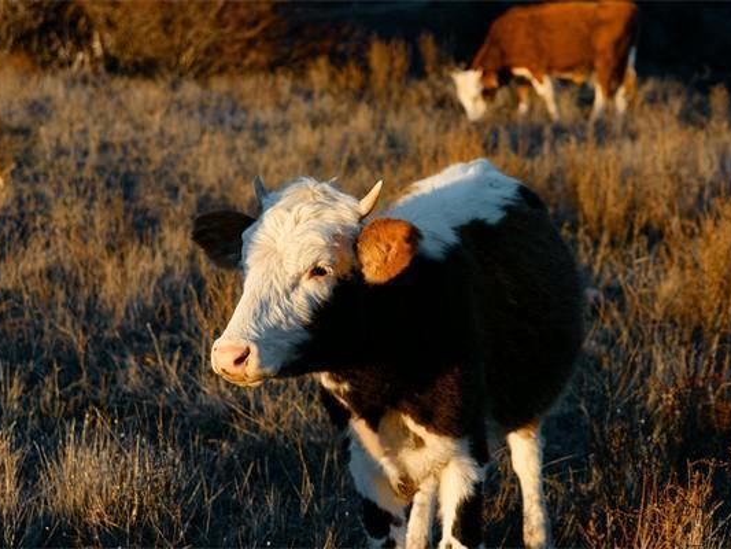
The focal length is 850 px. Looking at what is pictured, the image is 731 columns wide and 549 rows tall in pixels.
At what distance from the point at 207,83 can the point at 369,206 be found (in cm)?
1051

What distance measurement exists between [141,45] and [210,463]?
10.3 m

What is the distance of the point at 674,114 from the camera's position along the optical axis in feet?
39.4

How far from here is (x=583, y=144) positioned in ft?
29.5

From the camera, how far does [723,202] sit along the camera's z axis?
656 cm

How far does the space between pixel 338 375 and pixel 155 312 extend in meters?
2.64

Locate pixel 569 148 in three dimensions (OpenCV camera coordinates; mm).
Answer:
(1951, -1199, 8208)

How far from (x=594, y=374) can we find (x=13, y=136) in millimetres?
5978

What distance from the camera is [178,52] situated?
43.1ft

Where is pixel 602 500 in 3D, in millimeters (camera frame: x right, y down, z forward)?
(1011, 962, 3665)

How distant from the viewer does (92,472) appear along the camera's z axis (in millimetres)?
3385

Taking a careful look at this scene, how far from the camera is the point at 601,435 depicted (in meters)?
4.14

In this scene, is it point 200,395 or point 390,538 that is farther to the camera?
point 200,395

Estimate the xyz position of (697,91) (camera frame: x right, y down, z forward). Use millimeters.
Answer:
(6042, -3335, 15698)

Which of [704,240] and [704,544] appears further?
[704,240]

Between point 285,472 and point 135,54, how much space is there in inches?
412

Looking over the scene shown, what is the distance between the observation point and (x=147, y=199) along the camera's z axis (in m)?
7.08

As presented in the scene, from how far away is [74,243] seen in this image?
5806mm

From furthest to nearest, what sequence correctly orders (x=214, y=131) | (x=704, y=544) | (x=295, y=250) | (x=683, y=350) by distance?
(x=214, y=131) > (x=683, y=350) > (x=704, y=544) > (x=295, y=250)

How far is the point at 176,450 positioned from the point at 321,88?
9.35m

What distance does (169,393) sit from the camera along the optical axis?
4444 mm

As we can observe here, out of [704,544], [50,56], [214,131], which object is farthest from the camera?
[50,56]

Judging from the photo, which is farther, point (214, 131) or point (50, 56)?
point (50, 56)
